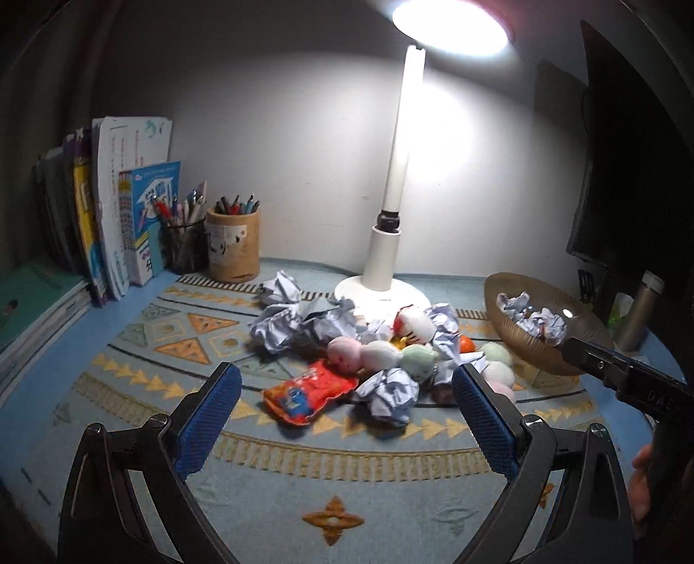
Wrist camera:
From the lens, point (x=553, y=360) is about 9.9 inches away.
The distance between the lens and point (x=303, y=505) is 6.1 inches.
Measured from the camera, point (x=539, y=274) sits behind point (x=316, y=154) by 3.0 inches.
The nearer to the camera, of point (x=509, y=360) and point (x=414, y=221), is point (x=509, y=360).
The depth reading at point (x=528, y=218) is 17.4 inches.
